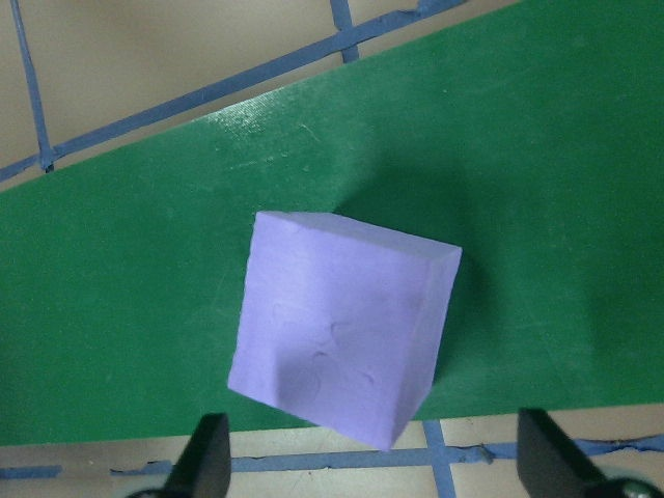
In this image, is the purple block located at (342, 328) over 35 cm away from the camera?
no
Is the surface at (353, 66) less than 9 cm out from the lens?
no
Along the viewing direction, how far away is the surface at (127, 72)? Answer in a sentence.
From the lens, the surface at (127, 72) is about 33.0 cm away.
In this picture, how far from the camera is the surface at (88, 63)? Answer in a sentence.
In camera coordinates, the surface at (88, 63) has a depth of 34.0 cm.
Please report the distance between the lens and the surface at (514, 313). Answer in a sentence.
The camera sees the surface at (514, 313) at a depth of 18.3 cm.
